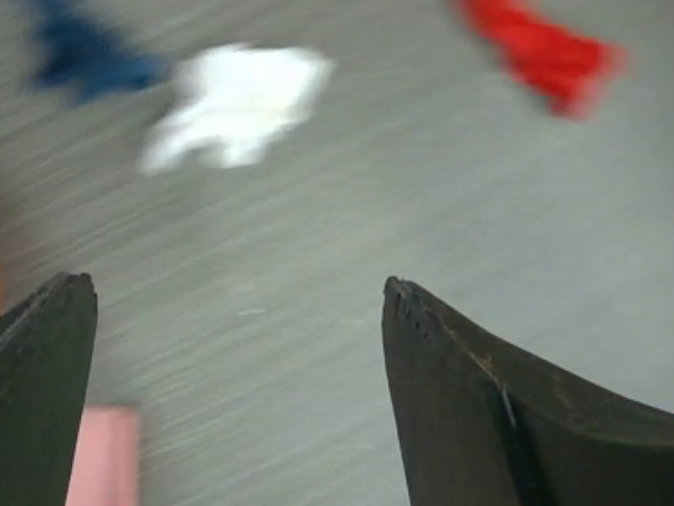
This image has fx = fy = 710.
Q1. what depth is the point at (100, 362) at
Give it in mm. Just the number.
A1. 382

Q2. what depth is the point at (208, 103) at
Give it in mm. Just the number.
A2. 351

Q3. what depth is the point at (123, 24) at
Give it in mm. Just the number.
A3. 354

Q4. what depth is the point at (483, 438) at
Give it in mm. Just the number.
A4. 91

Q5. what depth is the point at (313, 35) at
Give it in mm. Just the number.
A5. 373

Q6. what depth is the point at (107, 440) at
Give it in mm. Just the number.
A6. 389

